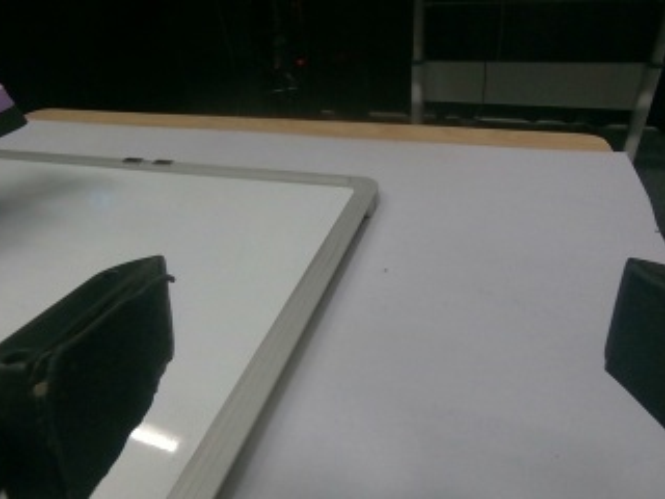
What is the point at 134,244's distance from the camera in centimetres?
30.6

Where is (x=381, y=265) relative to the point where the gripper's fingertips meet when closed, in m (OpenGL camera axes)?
(0.019, -0.003, -0.166)

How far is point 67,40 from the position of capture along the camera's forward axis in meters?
1.19

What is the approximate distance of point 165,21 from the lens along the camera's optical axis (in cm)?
155.2

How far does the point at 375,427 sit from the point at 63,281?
0.21 meters

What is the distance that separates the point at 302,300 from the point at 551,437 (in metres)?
0.13

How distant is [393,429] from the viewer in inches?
7.37

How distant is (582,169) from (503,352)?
22.3 cm

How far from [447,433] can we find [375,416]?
31mm

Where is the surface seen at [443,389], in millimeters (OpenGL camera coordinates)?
(50, -63, -201)

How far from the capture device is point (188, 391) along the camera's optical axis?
0.670 feet

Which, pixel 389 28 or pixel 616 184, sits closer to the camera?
pixel 616 184

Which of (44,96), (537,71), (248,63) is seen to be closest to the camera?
(44,96)

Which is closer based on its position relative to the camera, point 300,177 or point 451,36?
point 300,177

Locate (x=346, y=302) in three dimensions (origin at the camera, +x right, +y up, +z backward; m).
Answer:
(0.008, -0.030, -0.254)

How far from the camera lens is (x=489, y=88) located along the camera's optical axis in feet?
5.28

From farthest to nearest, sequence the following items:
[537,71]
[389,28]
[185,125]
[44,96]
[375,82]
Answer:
[375,82]
[389,28]
[537,71]
[44,96]
[185,125]

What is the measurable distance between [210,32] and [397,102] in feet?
2.83

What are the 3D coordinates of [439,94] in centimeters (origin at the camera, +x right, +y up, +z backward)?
(40.1, 58.0, -167.9)

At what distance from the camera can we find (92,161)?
0.43m

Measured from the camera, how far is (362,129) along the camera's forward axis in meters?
0.50

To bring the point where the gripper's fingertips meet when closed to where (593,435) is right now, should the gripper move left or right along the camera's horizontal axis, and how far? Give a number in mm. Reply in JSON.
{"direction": "right", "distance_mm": 93}

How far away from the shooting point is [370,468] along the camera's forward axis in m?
0.17

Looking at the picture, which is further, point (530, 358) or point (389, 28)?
point (389, 28)

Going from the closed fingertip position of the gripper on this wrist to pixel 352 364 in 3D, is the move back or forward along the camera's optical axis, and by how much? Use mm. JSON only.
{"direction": "forward", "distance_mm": 105}

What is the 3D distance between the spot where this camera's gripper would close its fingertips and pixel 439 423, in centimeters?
10.6

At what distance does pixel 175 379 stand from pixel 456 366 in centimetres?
13.1
